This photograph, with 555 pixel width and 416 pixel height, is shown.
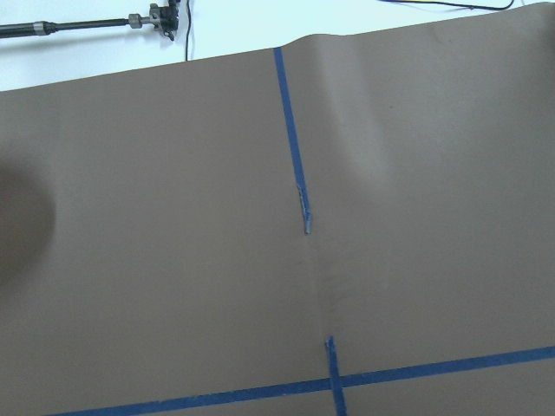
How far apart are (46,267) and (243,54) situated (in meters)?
0.343

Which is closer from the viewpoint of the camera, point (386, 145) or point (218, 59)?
point (386, 145)

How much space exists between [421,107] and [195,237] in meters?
0.297

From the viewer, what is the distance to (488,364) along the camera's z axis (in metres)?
0.369

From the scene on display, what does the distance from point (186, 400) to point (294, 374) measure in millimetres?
104

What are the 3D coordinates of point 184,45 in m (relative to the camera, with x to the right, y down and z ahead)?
(-0.152, -0.268, 0.654)

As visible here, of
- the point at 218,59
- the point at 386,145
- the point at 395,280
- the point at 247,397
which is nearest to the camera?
the point at 247,397

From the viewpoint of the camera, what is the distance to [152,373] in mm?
390

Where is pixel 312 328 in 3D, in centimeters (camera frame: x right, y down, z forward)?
(3.4, 11.5, 39.2)

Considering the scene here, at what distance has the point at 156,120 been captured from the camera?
19.44 inches

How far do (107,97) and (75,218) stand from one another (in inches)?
6.44

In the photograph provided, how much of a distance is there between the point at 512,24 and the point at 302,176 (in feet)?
1.084

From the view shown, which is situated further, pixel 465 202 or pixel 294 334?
pixel 465 202

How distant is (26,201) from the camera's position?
0.469 meters

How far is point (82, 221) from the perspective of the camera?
45.4cm

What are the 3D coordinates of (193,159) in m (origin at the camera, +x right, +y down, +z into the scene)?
(-0.098, -0.060, 0.470)

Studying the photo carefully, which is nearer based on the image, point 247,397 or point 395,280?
point 247,397

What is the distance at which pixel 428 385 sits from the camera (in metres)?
0.367

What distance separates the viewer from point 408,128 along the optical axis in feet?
1.510

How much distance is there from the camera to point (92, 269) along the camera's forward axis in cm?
43.3

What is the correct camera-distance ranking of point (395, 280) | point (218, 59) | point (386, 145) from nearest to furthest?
point (395, 280) → point (386, 145) → point (218, 59)

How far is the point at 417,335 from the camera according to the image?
0.382 metres

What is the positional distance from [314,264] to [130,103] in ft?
1.006
